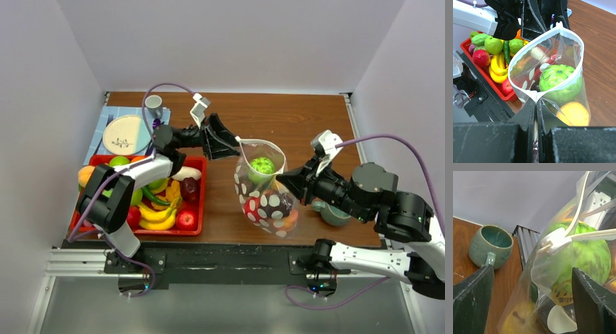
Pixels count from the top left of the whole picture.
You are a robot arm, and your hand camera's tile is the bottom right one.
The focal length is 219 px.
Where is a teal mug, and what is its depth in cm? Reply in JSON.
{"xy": [491, 245], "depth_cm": 51.1}
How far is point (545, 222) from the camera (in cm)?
82.4
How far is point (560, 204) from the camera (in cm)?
78.9
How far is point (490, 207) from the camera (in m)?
0.741
